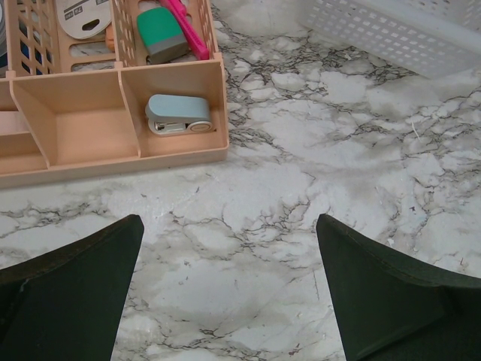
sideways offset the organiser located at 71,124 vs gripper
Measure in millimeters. 159 to the left
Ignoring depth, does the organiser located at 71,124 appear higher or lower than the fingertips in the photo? higher
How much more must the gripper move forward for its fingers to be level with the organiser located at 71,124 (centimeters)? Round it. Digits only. 14
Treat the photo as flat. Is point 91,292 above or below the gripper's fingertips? below
